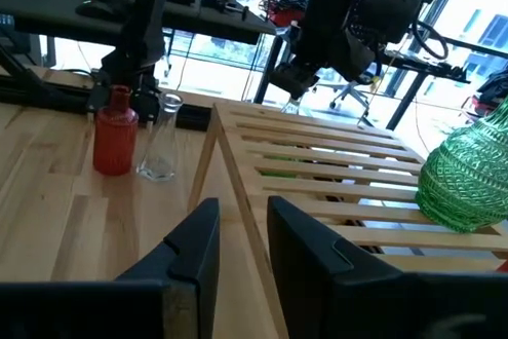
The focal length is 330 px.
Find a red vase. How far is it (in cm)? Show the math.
Pixel: (116, 121)
Endpoints: (110, 175), (120, 85)
Size in the image = √((120 − 110)² + (175 − 85)²) = 91 px
True size ≈ 13.2 cm
Distance = focal length × true size / size in the image = 330 × 13.2 / 91 = 47.9 cm
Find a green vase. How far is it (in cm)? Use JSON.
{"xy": [476, 181], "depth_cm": 25.2}
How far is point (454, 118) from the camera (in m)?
3.780
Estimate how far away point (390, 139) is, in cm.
43.2
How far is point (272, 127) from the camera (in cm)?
36.7
